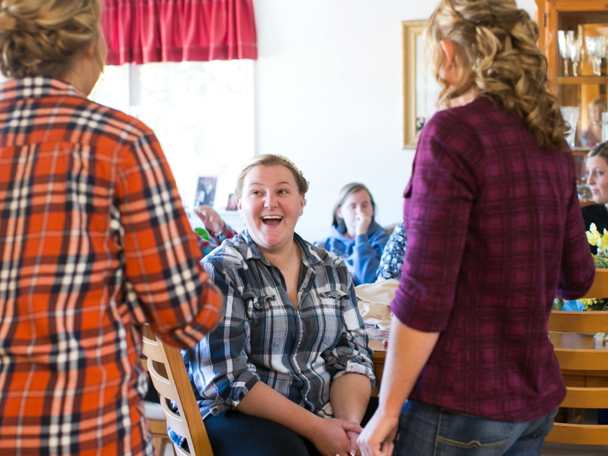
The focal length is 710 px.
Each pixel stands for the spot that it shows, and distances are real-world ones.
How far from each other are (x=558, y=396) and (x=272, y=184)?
3.44 feet

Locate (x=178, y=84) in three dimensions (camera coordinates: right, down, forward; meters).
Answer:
(-0.84, -0.96, 4.75)

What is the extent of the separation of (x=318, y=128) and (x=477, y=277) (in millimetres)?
3556

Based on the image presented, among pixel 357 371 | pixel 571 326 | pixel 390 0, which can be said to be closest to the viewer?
pixel 571 326

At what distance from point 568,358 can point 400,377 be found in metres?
0.55

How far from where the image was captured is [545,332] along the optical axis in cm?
106

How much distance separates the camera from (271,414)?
1667 mm

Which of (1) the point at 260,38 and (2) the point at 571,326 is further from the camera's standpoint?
(1) the point at 260,38

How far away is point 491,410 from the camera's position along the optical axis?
1.01m

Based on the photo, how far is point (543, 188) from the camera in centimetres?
102

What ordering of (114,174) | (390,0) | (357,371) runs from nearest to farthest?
(114,174) < (357,371) < (390,0)

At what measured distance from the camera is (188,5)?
14.9 feet

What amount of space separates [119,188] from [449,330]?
1.64 feet

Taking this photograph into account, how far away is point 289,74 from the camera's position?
453 centimetres

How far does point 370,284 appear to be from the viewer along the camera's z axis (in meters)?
2.38

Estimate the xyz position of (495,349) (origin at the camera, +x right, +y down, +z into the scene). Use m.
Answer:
(0.27, 0.17, 1.02)

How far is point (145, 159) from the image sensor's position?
933mm

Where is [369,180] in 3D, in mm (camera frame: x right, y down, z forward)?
(408, -298, 4440)

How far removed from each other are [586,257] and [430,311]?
38cm

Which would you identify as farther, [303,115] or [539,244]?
[303,115]

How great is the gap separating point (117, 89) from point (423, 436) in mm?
4242

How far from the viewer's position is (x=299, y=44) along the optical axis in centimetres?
449

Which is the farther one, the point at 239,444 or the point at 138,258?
the point at 239,444
